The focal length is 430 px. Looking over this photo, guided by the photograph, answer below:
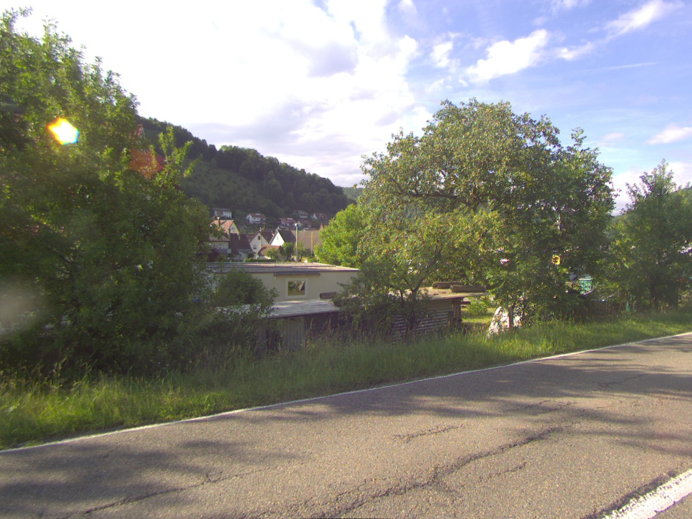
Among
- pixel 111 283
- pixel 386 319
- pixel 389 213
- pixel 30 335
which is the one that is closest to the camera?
pixel 30 335

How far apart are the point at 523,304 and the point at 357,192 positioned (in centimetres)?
573

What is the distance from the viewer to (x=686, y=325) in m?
10.7

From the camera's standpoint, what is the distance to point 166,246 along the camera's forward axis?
20.8 ft

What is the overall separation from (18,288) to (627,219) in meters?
17.7

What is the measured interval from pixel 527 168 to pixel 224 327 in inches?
364

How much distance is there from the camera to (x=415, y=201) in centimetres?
1245

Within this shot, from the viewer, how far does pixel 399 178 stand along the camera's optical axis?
44.1 ft

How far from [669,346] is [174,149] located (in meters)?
9.59

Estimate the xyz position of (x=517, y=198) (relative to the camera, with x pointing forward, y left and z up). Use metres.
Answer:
(11.39, -4.61, 1.57)

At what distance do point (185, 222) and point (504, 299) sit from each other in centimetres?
1061

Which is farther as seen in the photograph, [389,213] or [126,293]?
[389,213]

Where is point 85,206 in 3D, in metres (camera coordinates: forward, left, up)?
(5.82, 3.54, 0.68)

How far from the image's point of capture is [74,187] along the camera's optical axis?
20.4 ft

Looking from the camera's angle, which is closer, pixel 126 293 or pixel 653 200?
pixel 126 293

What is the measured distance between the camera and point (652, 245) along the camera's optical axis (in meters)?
15.3

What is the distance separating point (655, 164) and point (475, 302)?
375 inches

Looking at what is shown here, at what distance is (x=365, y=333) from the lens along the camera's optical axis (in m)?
9.54

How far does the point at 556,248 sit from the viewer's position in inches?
485

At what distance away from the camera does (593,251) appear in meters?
11.1

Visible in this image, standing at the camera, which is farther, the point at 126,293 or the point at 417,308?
the point at 417,308

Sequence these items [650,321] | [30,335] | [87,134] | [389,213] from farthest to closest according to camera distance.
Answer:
1. [389,213]
2. [650,321]
3. [87,134]
4. [30,335]

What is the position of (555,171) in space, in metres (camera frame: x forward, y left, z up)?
(12.00, -5.90, 2.38)
